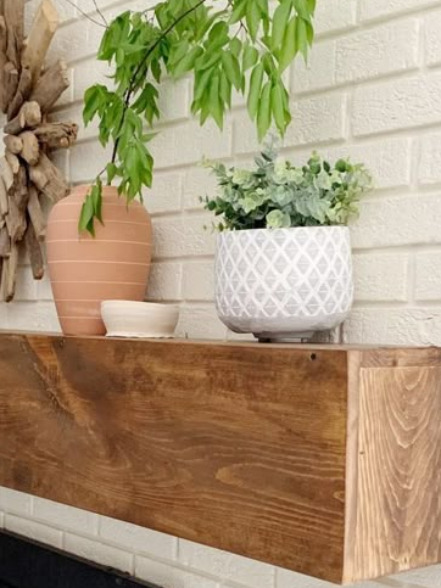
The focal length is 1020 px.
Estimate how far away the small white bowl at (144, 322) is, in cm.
138.8
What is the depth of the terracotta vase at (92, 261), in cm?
151.9
